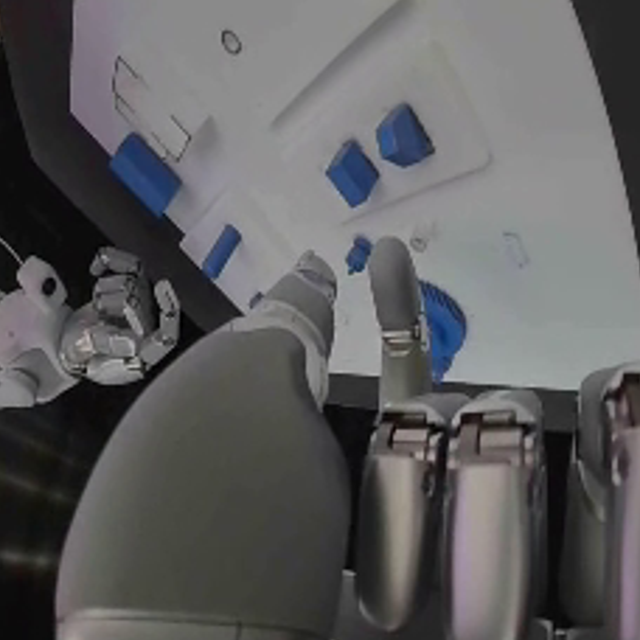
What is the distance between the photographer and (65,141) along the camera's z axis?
1.336 feet

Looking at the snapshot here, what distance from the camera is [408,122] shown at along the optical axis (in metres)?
0.148

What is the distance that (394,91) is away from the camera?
5.89 inches

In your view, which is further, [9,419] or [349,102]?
[9,419]

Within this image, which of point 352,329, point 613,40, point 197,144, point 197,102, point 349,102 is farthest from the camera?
point 352,329

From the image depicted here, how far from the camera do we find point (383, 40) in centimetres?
14.3

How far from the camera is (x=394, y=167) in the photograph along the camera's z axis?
178mm

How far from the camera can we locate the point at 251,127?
225 millimetres

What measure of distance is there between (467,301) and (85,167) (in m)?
0.468

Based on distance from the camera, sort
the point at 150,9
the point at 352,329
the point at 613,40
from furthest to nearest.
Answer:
the point at 352,329 > the point at 150,9 > the point at 613,40

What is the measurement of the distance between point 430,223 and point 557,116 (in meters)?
0.084

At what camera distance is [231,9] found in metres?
0.159

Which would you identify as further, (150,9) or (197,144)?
(197,144)

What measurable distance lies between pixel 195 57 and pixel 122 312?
21.0cm

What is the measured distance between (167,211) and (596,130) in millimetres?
370

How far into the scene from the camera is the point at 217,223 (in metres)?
0.309

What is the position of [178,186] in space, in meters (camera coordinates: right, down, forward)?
(-0.123, -0.093, 0.313)

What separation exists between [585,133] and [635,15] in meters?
0.042

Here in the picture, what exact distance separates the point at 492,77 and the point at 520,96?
1.3cm

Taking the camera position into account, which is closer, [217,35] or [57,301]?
[217,35]

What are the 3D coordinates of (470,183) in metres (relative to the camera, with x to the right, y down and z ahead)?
(0.070, -0.053, 0.169)

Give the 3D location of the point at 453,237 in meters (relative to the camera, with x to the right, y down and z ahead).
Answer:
(0.072, -0.037, 0.199)

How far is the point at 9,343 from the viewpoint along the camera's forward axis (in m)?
0.318
